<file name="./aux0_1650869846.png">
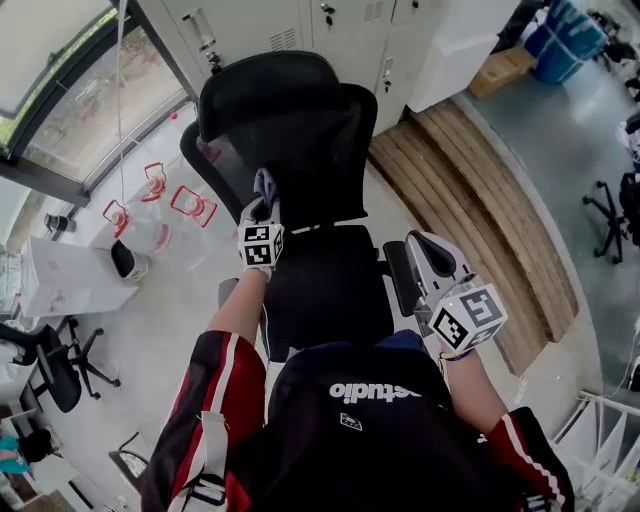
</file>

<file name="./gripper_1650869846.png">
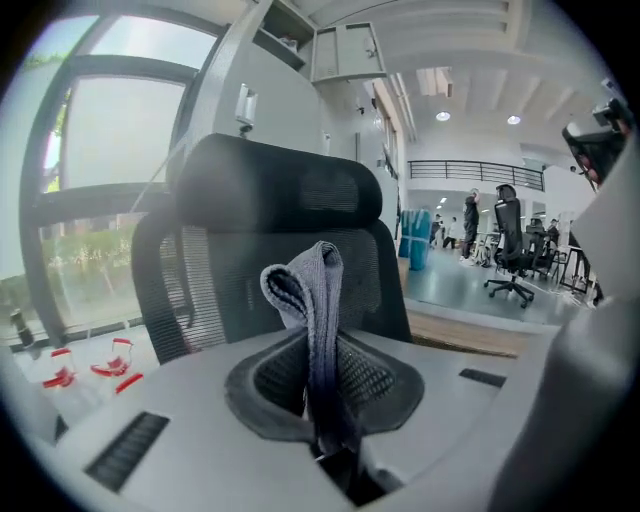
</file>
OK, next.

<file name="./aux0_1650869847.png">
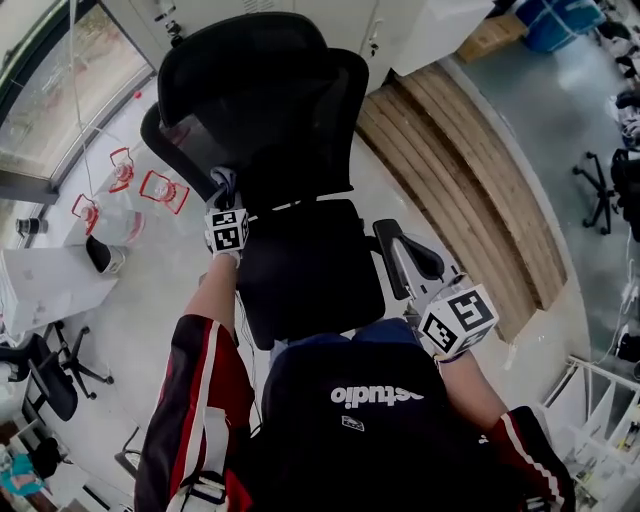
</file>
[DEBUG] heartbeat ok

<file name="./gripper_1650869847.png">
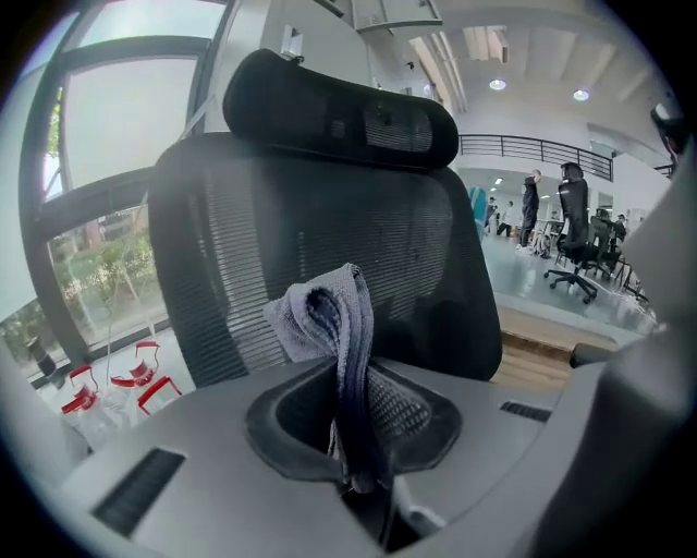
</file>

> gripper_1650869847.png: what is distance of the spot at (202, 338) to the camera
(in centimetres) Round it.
13 centimeters
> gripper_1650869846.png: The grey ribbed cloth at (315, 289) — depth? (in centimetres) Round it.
9 centimeters
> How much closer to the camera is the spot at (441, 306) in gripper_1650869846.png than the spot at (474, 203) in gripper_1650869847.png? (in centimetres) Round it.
63 centimeters
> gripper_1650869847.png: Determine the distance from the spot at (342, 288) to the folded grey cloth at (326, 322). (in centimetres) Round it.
2 centimeters
